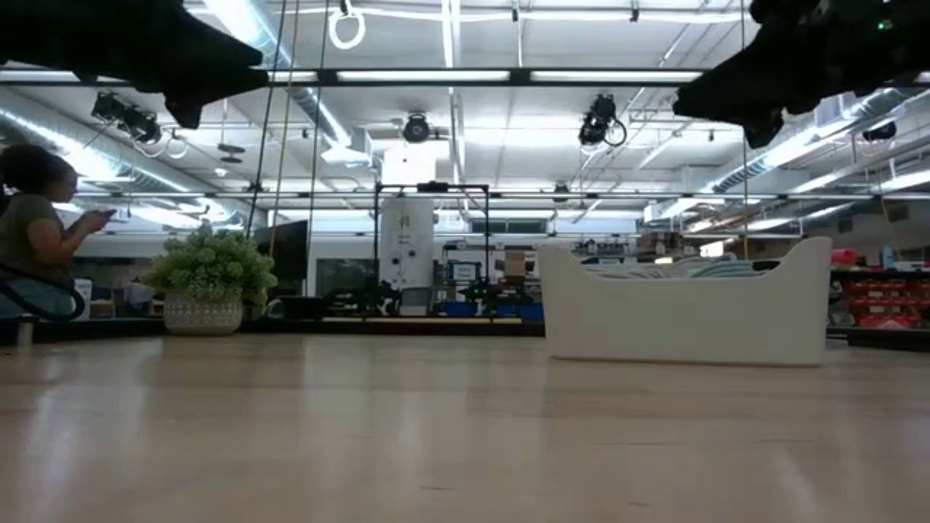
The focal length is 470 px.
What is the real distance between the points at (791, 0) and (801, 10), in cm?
1.8
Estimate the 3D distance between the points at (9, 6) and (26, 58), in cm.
3.8
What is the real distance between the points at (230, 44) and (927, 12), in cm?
51.7
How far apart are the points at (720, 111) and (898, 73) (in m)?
0.118
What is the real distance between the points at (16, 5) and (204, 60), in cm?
13.4
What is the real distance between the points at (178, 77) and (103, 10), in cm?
11.5
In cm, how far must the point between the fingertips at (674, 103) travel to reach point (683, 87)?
1.7
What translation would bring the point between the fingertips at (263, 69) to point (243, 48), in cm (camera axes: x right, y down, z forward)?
-0.6, -0.7, -2.4
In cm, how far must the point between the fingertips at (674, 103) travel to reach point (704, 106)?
2.7
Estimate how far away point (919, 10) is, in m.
0.331
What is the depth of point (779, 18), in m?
0.385
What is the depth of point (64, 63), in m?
0.378
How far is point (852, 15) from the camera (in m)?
0.282
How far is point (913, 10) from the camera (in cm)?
33.2
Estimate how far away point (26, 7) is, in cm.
35.5
